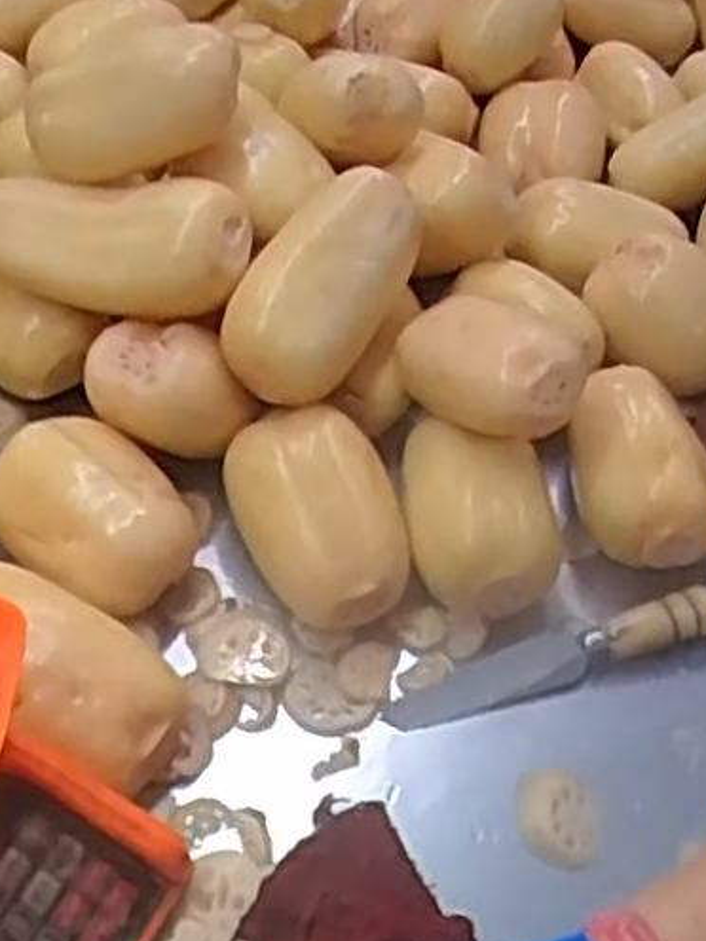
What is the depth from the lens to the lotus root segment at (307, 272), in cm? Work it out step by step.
Edges: (392, 173), (253, 394)
Physical size parallel to the image plane: about 14.8 cm
Size in pixels = sqrt((392 - 253)^2 + (394 - 173)^2) = 261 px
Focal length: about 1250 px
Distance = focal length * physical size / size in pixels = 1250 * 14.8 / 261 = 70.9 cm
